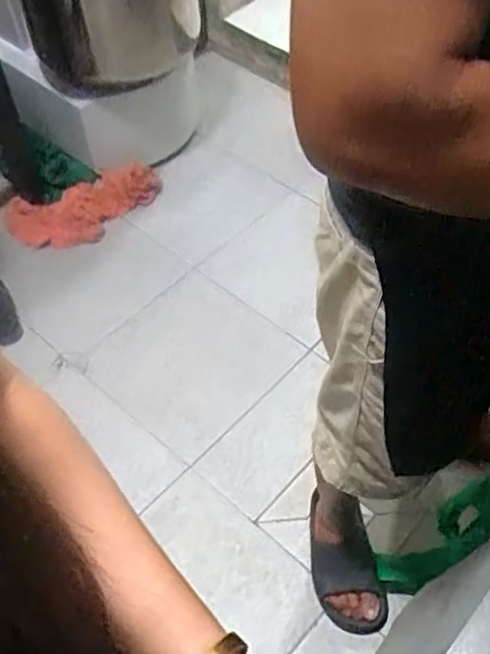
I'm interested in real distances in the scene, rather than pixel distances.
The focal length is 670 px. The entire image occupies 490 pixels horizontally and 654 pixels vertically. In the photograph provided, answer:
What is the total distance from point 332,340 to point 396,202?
9.20 inches

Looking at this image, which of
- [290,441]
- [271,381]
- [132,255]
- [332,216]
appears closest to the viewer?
[332,216]

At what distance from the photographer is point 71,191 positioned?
72.58 inches

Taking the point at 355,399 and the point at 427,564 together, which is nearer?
the point at 355,399

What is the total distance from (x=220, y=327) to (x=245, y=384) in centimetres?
16.2

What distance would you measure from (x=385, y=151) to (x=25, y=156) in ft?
4.71

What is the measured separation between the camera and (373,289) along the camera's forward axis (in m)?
0.72

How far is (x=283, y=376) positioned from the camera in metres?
1.55

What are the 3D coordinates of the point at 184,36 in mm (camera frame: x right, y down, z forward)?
(-172, -829, 1934)

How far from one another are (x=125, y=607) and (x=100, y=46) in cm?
166.1

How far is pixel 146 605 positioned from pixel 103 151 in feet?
5.32

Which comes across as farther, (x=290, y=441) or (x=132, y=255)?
(x=132, y=255)

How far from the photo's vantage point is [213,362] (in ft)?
5.29

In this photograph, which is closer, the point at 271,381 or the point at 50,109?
the point at 271,381

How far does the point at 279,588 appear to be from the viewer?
126.5 centimetres

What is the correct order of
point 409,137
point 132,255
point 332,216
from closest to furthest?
point 409,137 < point 332,216 < point 132,255

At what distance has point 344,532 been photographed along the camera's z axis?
4.143ft

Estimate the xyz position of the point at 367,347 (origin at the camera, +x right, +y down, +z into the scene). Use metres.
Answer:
(0.140, 0.023, 0.759)

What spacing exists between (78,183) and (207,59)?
0.63 m

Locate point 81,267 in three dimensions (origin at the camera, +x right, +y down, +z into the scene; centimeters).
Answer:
(-41.4, -15.1, 174.1)

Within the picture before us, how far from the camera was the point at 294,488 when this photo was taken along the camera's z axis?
133.8 cm

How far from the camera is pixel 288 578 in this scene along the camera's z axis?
1263mm

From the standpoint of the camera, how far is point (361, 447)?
0.91m
